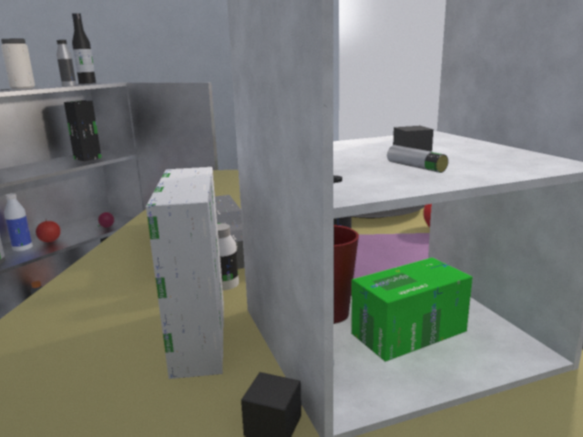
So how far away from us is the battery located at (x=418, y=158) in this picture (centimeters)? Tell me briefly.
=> In this image, the depth of the battery located at (x=418, y=158) is roughly 47.2 centimetres.
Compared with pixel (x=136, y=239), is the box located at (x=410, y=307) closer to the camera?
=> yes
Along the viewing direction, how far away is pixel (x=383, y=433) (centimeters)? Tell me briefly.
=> In camera coordinates, pixel (x=383, y=433) has a depth of 45.3 centimetres.
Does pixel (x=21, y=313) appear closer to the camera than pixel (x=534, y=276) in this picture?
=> no
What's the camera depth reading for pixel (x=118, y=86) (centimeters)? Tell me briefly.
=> The range from the camera to pixel (x=118, y=86) is 163.9 centimetres.
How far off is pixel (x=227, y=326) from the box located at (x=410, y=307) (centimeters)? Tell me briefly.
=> As the crow flies, the box located at (x=410, y=307) to pixel (x=227, y=326) is 24.5 centimetres.
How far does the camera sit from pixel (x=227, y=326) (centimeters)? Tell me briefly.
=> Pixel (x=227, y=326) appears at a camera distance of 63.8 centimetres.
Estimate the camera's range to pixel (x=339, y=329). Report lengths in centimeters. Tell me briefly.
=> Seen from the camera, pixel (x=339, y=329) lies at a depth of 61.0 centimetres.
